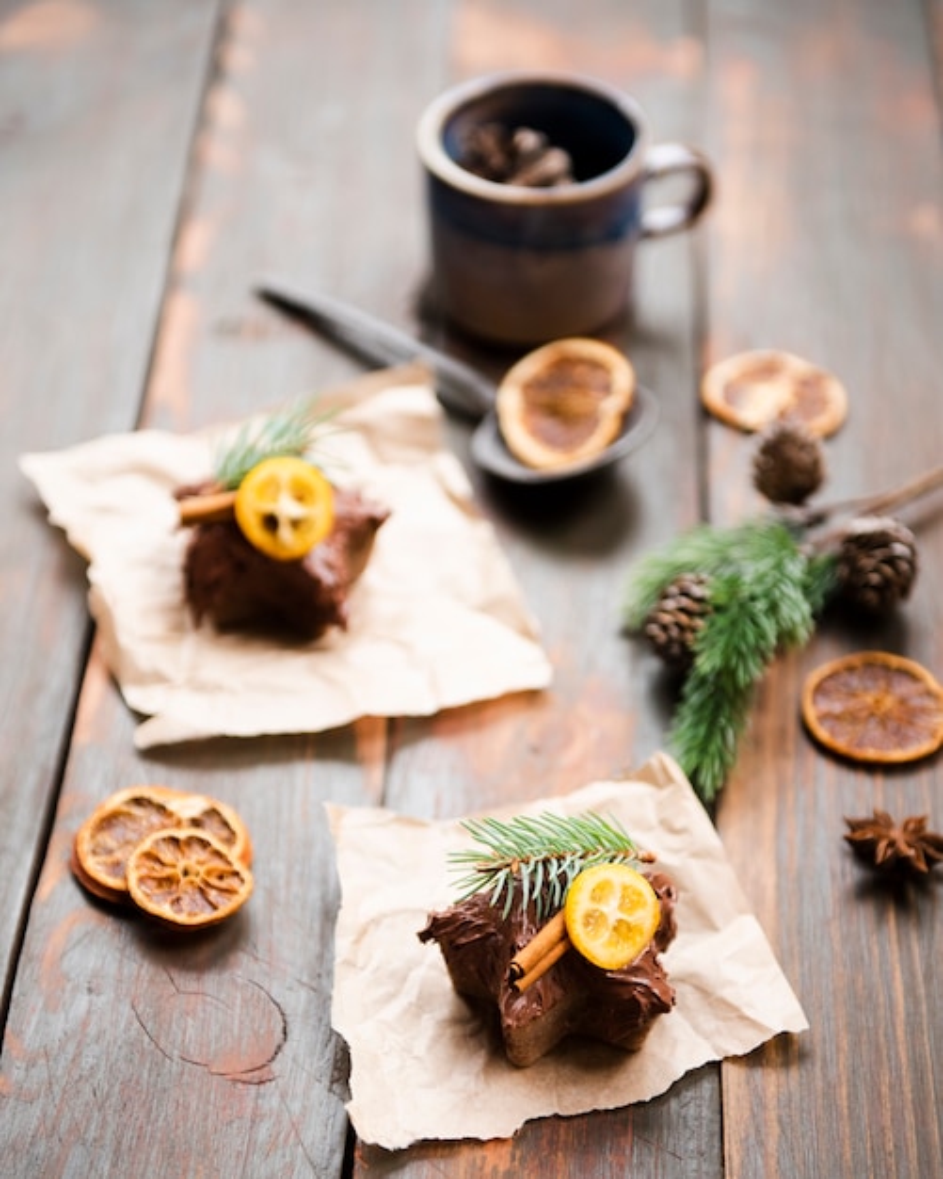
Tip to tip, the dried citrus slice at (142, 822) measures about five centimetres.
The distance between the lens and the dried citrus slice at (142, 822) is sixty-six centimetres.
Weighing the crumpled parchment paper at (394, 609) against the chocolate covered dessert at (556, 965) for camera distance, the nearer is the chocolate covered dessert.
The breadth of the chocolate covered dessert at (556, 965) is about seven centimetres.
The crumpled parchment paper at (394, 609) is approximately fourteen centimetres in width.
The physical width of the blue ceramic mug at (548, 226) comes out to nine centimetres.
